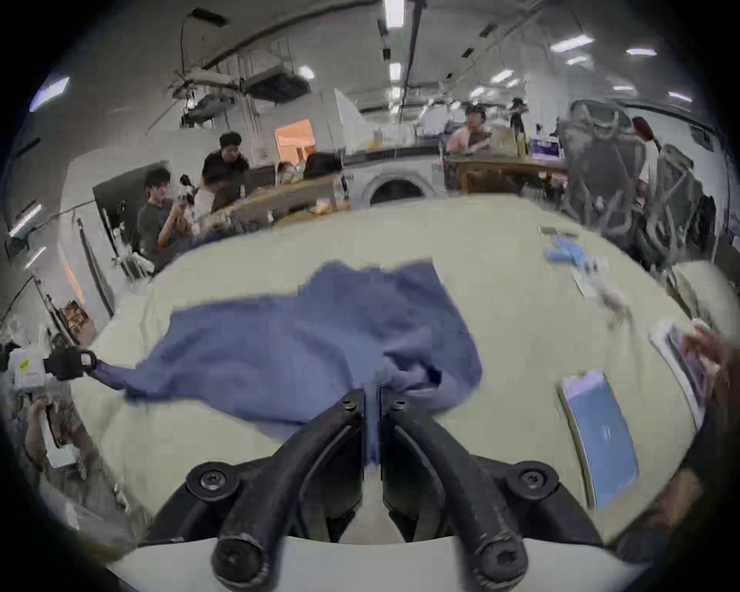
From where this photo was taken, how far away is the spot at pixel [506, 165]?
Around 97 centimeters
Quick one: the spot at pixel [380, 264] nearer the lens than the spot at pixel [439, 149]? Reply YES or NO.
YES
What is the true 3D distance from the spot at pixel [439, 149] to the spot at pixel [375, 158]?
Around 38 centimeters
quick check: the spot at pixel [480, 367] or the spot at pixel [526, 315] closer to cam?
The spot at pixel [480, 367]
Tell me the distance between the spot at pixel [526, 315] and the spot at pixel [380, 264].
Around 28 centimeters
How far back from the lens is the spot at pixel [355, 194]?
Around 123 centimeters
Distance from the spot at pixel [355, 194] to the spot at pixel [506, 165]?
Around 93 centimeters
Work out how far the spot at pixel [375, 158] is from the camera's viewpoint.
Around 109 centimeters
